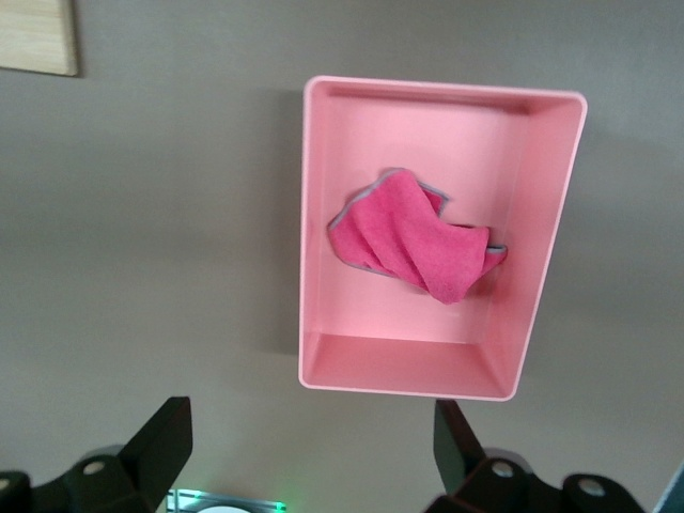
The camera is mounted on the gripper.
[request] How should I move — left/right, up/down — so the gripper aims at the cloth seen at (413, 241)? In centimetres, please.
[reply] Right: 9 cm, up: 4 cm.
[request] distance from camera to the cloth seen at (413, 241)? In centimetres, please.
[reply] 46 cm.
